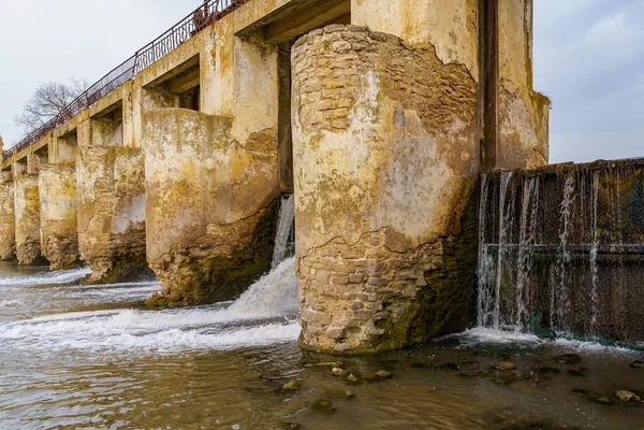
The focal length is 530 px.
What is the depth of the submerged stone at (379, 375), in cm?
481.6
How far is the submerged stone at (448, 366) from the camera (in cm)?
510.0
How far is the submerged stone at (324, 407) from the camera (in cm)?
410.2
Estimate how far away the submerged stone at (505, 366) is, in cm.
496.5
